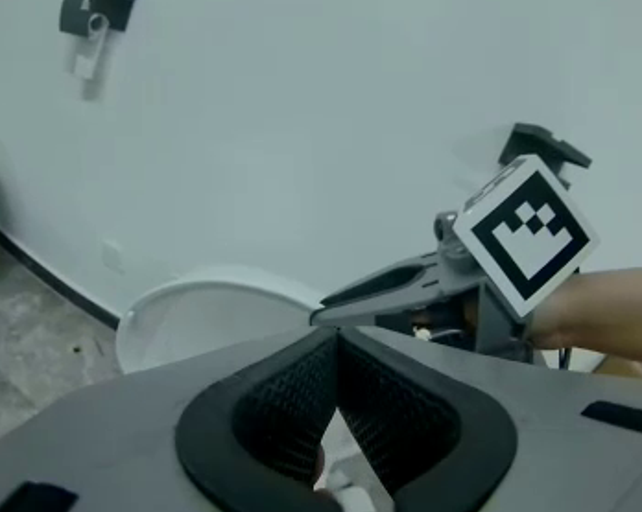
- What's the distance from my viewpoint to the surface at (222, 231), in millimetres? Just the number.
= 689
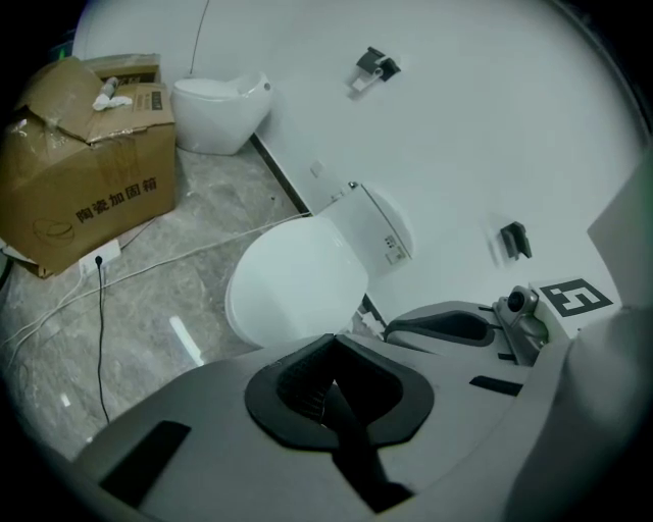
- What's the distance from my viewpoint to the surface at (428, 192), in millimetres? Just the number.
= 665
